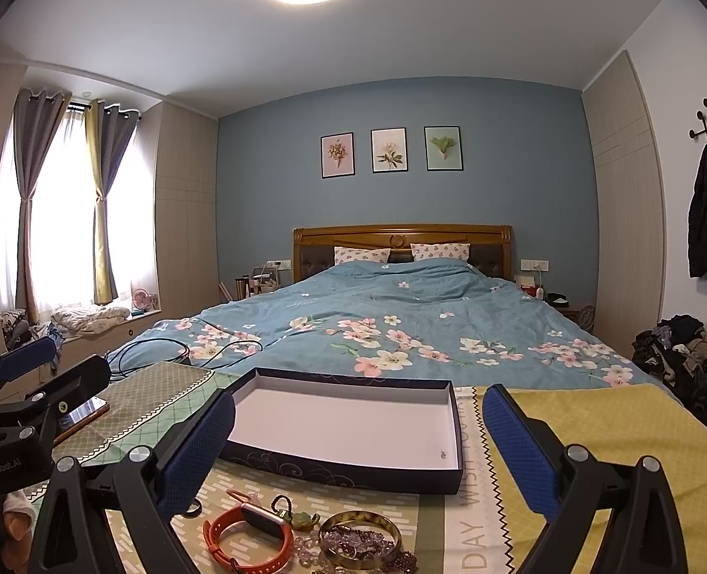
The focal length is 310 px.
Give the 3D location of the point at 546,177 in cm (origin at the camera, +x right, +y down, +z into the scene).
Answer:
(158.3, -93.6, 203.8)

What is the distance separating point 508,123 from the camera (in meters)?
2.060

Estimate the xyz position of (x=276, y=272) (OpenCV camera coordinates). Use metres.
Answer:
(-0.714, -0.140, 2.778)

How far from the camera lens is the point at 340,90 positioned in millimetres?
2401

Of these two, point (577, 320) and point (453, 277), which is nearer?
point (453, 277)

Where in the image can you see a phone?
(82, 412)

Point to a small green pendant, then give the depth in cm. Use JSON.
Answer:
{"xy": [306, 520], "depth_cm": 18.7}

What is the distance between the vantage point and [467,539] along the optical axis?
0.161 metres

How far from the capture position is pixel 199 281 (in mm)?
2704

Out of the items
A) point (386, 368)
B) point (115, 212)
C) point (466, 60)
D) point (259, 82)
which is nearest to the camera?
point (386, 368)

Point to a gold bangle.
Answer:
(359, 538)

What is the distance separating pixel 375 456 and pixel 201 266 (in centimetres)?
289.2

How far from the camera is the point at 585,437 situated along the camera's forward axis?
0.247m

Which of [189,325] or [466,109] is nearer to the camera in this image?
[189,325]

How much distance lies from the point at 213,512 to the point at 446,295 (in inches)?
64.31

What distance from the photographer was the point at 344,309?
1.113 m

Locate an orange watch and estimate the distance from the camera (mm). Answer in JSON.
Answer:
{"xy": [251, 541], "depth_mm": 165}

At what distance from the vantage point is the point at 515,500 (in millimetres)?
191

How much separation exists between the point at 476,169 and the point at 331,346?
2.113 metres

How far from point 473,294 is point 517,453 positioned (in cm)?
173.7

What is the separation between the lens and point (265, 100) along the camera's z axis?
253.9 centimetres
